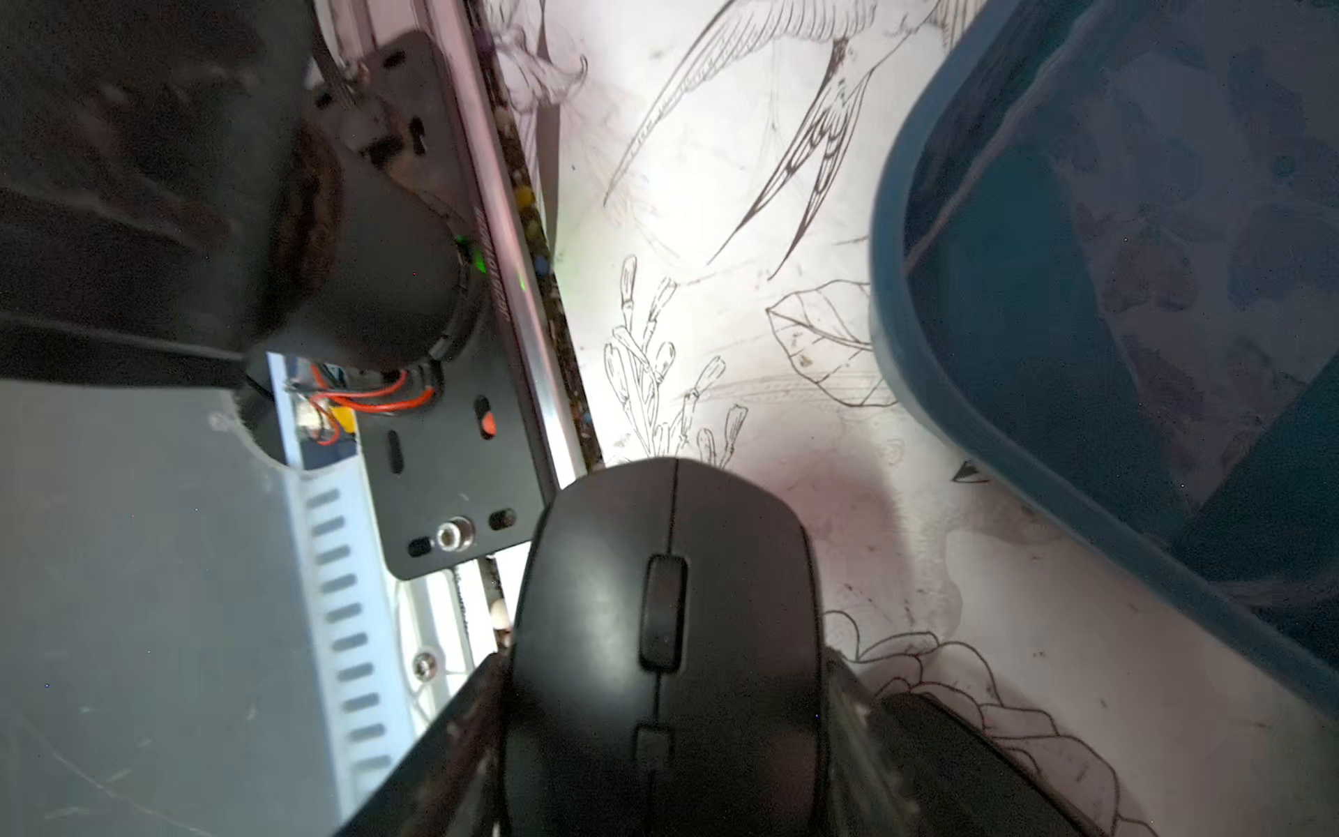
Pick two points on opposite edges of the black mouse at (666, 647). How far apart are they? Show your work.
Real size ~ 5.2 cm
Edge pixels: (514, 647), (821, 647)
Apparent size = 821 - 514 = 307 px
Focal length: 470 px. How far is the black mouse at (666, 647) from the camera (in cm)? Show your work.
Distance = focal length * real size / apparent size = 470 * 5.2 / 307 = 8.0 cm
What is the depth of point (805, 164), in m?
0.163
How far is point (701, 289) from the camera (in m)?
0.168
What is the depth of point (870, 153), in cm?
15.8
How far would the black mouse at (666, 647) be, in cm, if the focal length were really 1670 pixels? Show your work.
Distance = focal length * real size / apparent size = 1670 * 5.2 / 307 = 28.3 cm
